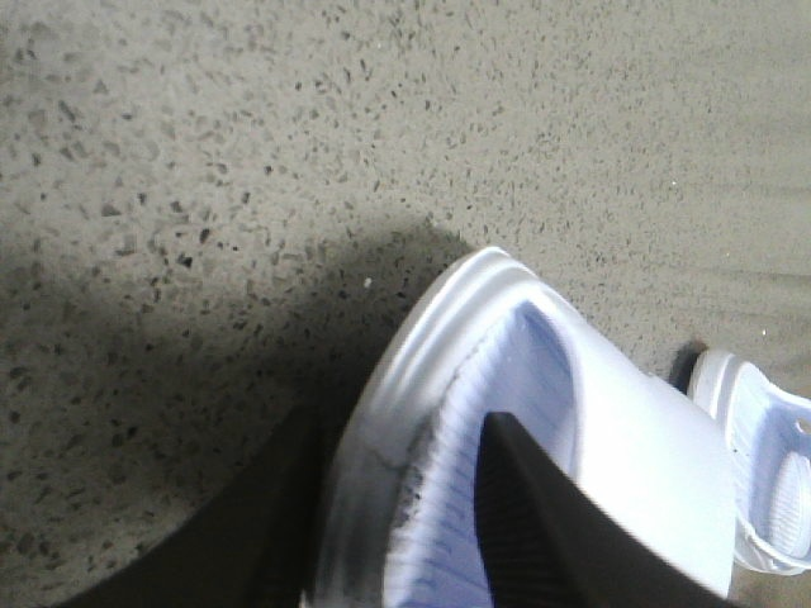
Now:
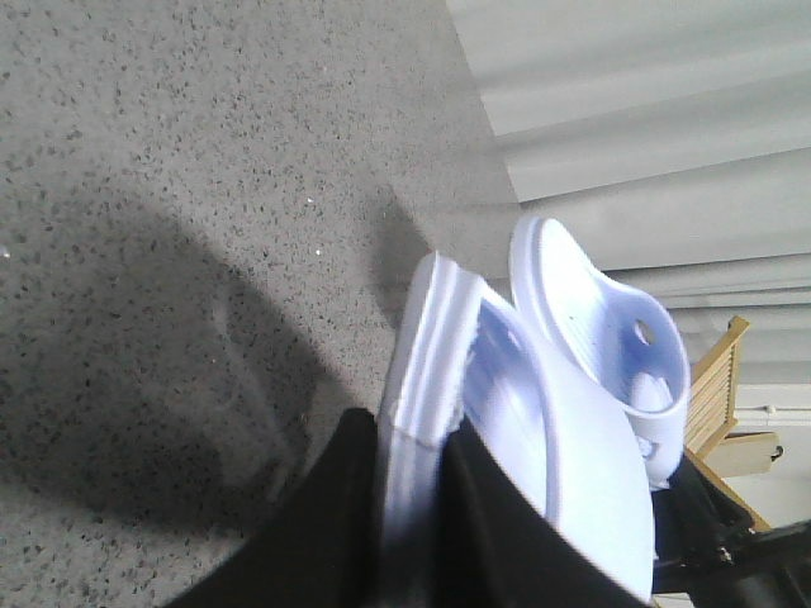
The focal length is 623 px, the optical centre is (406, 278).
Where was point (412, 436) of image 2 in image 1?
moved
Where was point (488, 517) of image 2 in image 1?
on the gripper
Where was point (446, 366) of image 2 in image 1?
moved
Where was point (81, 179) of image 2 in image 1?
[498, 156]
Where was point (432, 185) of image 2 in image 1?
[787, 167]
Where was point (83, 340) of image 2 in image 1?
hidden
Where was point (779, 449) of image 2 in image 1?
out of view
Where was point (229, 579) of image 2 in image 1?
on the gripper
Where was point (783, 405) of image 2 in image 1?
out of view
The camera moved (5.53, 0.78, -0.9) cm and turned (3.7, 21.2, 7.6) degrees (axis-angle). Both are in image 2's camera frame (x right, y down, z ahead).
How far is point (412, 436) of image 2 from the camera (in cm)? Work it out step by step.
Match in image 1: it moved, so can't triangulate
Depth ≈ 9.8 cm
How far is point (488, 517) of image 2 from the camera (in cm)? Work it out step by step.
Match in image 1: it moves with the camera, so can't triangulate
Depth ≈ 7.9 cm
